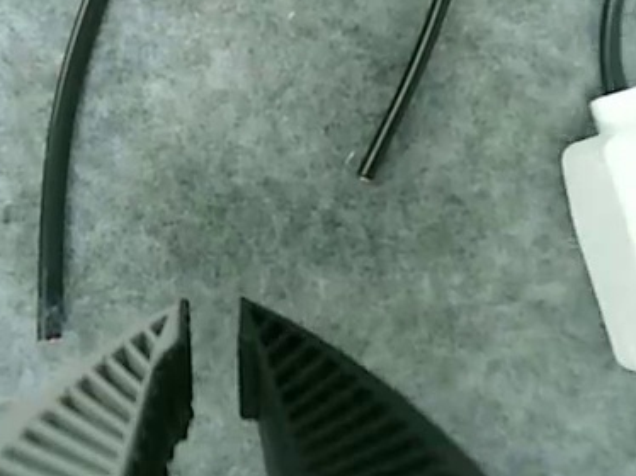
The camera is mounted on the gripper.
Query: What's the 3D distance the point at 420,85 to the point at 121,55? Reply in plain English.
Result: About 6.0 cm.
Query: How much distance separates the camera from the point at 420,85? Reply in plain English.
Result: The camera is 15.7 cm from the point at 420,85.
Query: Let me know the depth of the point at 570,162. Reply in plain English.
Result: The camera is 16.0 cm from the point at 570,162.
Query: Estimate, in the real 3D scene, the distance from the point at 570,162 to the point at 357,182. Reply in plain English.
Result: Estimated: 4.4 cm.
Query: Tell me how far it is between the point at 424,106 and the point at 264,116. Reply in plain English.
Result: My estimate is 3.3 cm.
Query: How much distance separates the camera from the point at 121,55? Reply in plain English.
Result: About 14.4 cm.
